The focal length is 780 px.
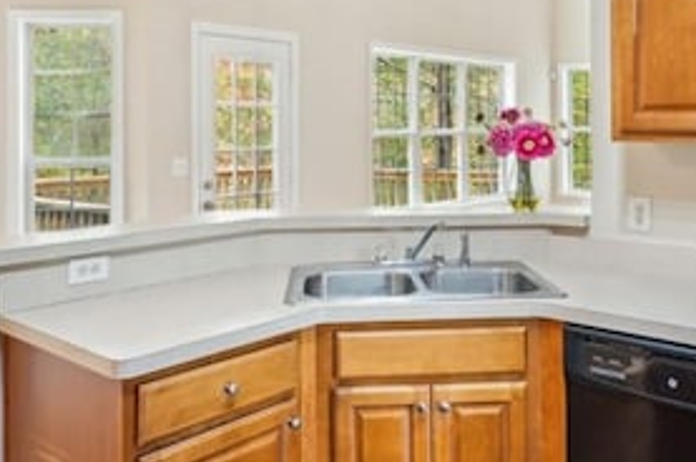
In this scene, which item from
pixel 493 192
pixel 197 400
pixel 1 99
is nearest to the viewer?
pixel 197 400

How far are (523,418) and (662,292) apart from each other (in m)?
0.53

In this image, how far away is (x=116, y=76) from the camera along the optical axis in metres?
4.78

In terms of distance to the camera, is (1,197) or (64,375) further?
(1,197)

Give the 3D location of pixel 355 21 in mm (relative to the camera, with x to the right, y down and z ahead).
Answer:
(63, -1577, 5681)

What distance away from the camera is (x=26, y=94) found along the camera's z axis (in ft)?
15.7

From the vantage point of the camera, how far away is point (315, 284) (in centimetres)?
250

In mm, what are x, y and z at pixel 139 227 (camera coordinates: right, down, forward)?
(-637, -23, 2464)

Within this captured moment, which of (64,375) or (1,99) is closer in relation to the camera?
(64,375)

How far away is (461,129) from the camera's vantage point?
6.77 metres

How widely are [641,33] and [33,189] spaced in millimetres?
3889

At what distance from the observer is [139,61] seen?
4714 millimetres

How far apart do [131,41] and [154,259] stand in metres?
2.69

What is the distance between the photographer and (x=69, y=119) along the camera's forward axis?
4.88m

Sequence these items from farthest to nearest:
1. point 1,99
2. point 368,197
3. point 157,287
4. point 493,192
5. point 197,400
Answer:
point 493,192, point 368,197, point 1,99, point 157,287, point 197,400

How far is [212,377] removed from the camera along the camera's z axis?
1.92m

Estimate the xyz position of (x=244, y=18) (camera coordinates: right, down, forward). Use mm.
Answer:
(-670, -1406, 5036)

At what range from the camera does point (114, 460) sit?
69.8 inches

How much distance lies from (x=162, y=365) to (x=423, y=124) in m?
4.87

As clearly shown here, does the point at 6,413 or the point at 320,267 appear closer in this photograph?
the point at 6,413

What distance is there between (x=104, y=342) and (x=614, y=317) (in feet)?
4.06

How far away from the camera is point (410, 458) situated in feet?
7.21

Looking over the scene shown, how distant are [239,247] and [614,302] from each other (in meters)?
1.23
